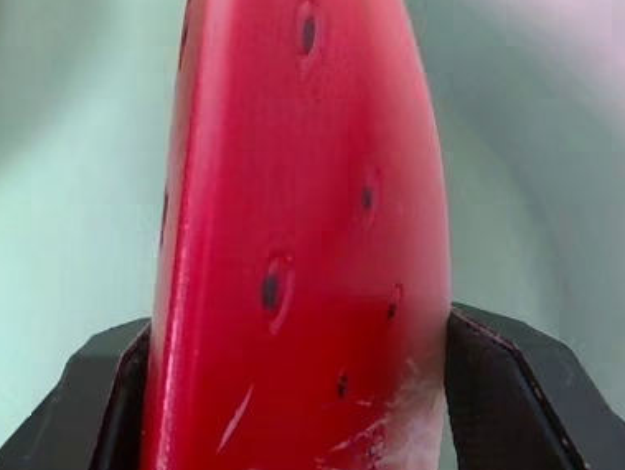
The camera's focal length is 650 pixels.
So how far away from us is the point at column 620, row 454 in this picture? 2.6 inches
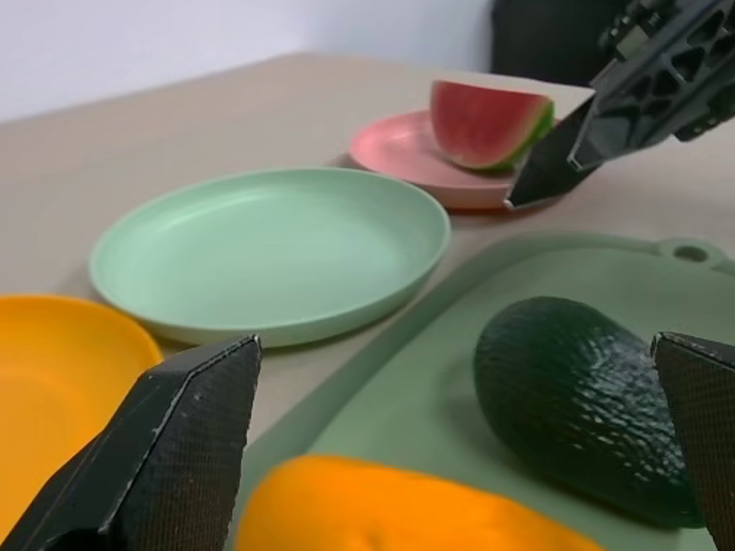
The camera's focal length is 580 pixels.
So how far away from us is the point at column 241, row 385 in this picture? 3.7 inches
